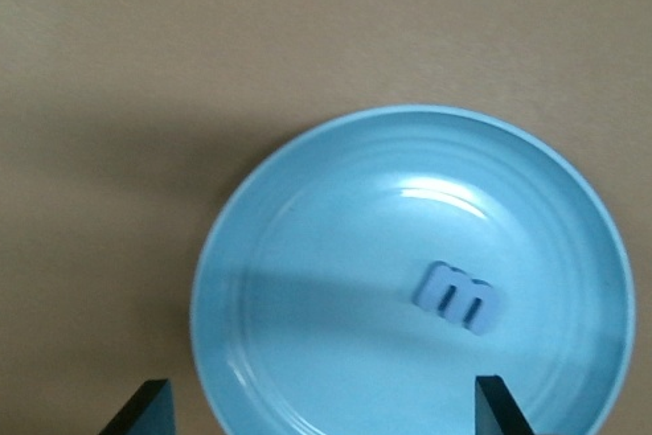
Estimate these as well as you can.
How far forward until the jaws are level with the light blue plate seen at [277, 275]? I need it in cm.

7.8 cm.

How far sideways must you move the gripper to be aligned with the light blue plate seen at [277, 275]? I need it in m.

Should be 0.026 m left.

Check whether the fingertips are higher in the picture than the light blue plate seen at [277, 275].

No.

